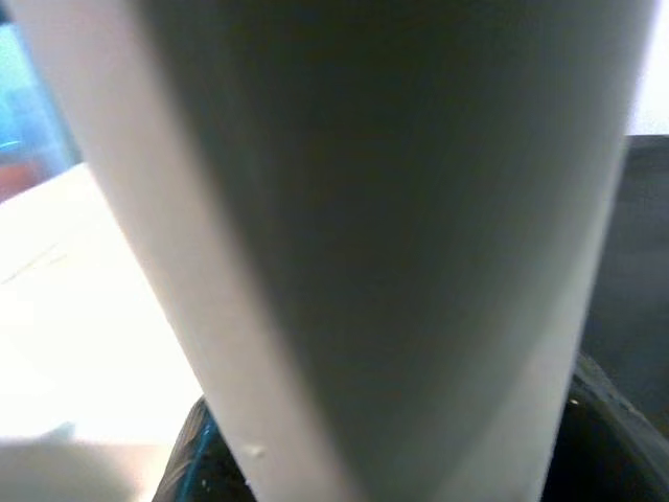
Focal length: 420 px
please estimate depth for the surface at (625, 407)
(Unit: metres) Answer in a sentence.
Its depth is about 0.060 m.
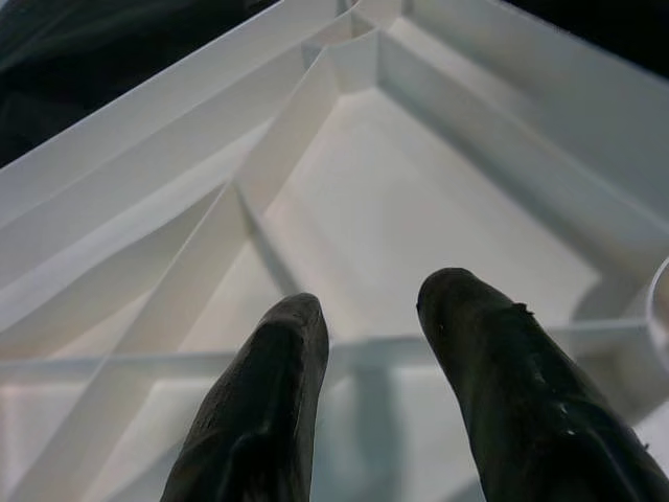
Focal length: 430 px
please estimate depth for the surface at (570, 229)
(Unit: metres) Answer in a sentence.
Its depth is about 0.163 m.
